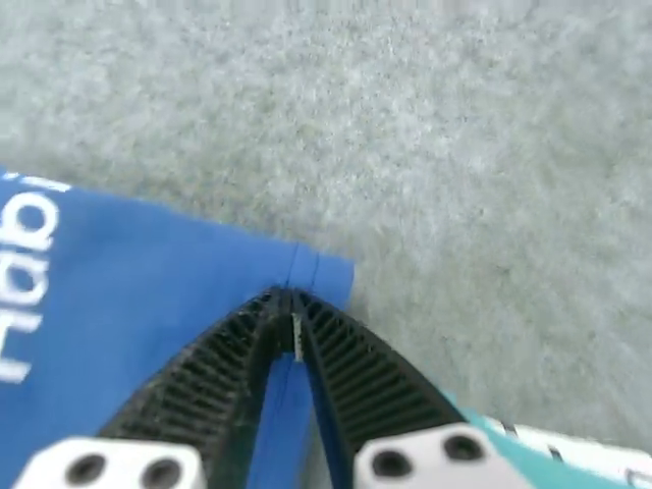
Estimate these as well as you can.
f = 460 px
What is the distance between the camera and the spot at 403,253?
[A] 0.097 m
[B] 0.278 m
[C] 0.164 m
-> [C] 0.164 m
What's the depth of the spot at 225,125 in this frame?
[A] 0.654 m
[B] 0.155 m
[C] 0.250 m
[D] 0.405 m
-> [B] 0.155 m
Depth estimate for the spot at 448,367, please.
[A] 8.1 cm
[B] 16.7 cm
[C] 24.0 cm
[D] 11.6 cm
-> [B] 16.7 cm
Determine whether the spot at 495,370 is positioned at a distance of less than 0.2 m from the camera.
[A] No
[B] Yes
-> [B] Yes
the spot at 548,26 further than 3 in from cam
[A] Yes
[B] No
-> [A] Yes
